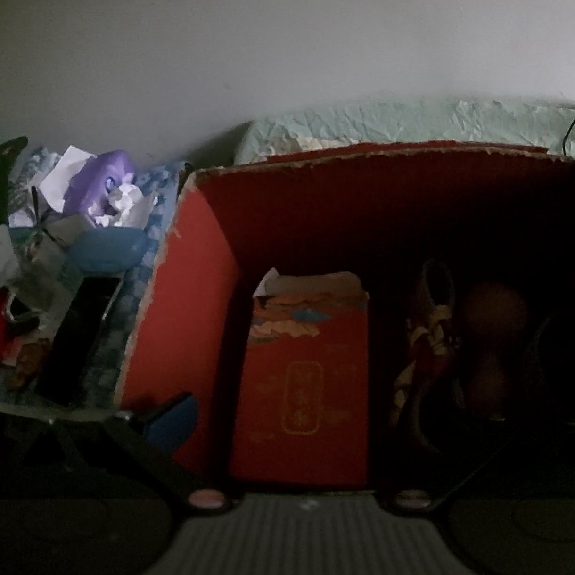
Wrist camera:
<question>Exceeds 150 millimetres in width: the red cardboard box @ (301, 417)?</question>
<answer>No.</answer>
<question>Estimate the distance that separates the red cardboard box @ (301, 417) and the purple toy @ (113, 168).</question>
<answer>474 millimetres.</answer>
